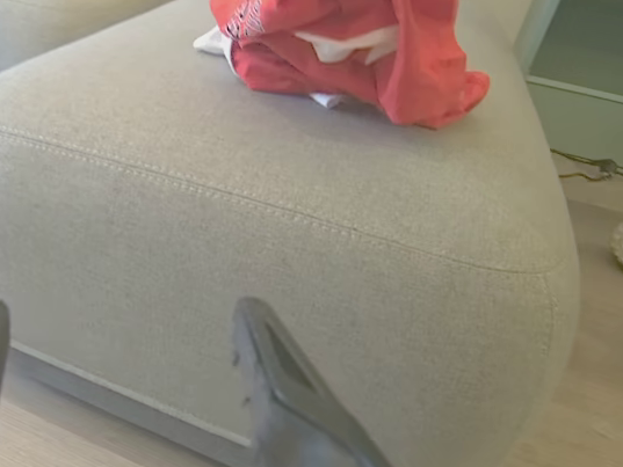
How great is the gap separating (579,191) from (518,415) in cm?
129.0

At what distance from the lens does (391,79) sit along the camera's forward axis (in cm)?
50.5

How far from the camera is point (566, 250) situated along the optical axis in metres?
0.485

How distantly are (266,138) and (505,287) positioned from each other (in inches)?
8.02

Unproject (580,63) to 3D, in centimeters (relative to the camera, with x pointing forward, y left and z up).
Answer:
(188.9, -73.3, 48.3)

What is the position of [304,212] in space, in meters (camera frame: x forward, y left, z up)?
(0.440, 0.007, 0.015)

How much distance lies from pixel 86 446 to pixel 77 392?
7.4 centimetres

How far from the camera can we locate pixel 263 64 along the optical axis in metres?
0.521

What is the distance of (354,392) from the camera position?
0.464m

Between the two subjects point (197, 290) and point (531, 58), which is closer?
point (197, 290)

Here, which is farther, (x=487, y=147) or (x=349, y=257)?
(x=487, y=147)

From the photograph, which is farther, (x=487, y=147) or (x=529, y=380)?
(x=487, y=147)

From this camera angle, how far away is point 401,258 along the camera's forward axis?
435 mm

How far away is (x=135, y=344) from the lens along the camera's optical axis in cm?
49.7

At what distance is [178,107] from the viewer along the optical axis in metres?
0.494

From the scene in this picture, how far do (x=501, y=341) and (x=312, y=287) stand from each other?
0.132 metres

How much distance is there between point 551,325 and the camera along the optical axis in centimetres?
45.7

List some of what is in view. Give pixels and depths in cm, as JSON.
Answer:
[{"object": "grey seat", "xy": [212, 196], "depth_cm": 44.4}, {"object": "clothes", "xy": [346, 11], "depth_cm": 48.1}]
